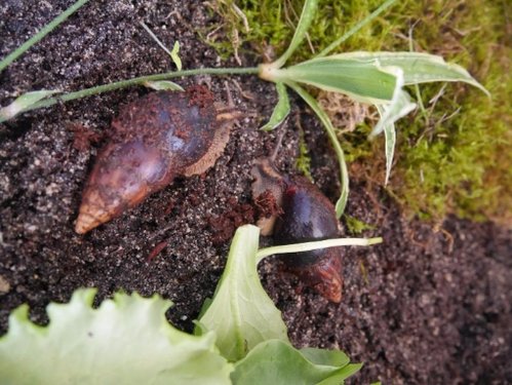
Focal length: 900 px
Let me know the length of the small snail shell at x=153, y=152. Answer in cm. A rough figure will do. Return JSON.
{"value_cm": 6}

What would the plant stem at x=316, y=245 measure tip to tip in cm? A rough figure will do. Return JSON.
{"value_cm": 4}

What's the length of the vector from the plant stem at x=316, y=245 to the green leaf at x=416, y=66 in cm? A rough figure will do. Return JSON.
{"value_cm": 8}

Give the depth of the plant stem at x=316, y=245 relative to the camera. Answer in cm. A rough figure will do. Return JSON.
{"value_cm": 29}

